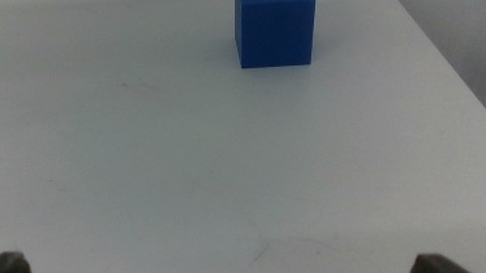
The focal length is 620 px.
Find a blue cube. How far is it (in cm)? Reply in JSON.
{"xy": [275, 0], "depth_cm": 42.2}
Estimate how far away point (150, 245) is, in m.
0.31
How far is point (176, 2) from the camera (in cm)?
55.4
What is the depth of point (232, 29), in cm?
50.4
